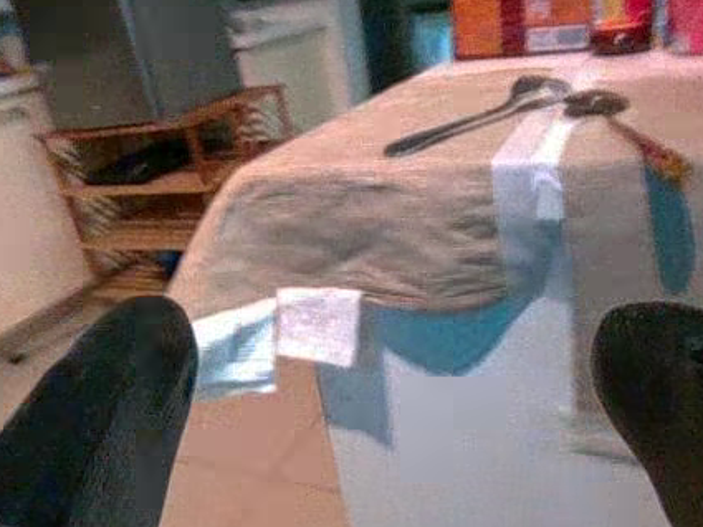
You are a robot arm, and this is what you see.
distance from camera to pixel (272, 318)	0.423 metres
spatial distance pixel (463, 474) to pixel (62, 438)	0.421 metres
pixel (62, 438) camera distance	0.065 metres
depth reading for pixel (209, 309)	0.431 metres
